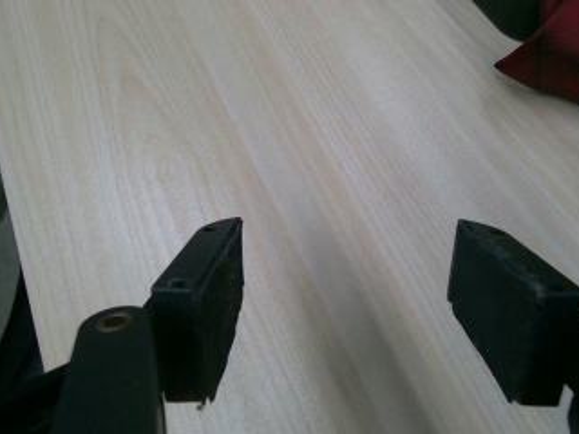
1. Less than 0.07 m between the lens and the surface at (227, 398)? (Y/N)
N
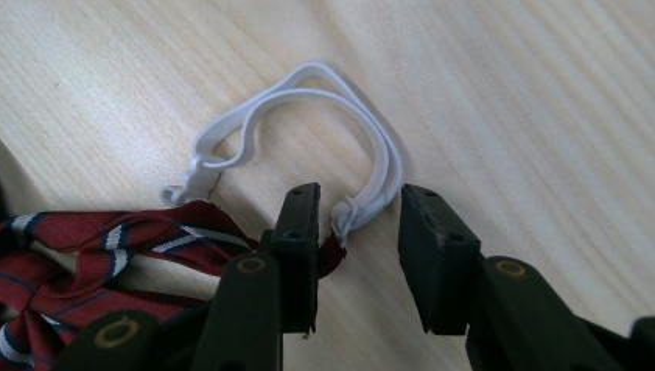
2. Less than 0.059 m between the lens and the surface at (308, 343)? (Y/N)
N
